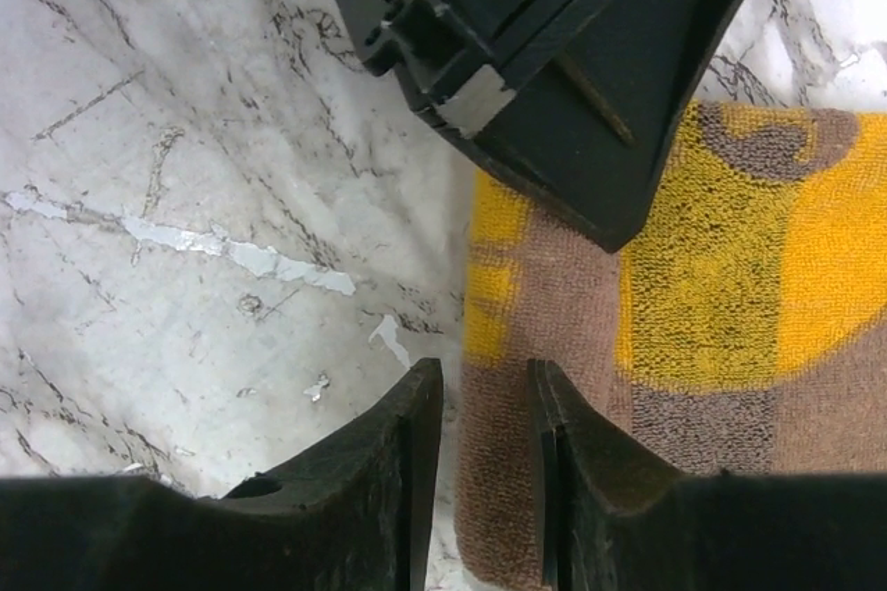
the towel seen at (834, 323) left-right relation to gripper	right
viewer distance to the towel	18.4 cm
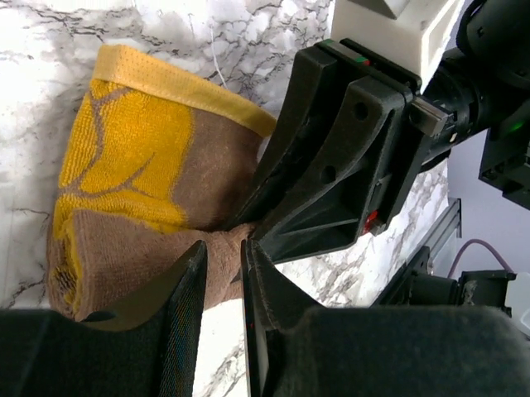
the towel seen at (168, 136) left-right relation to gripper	left
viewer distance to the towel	18.9 cm
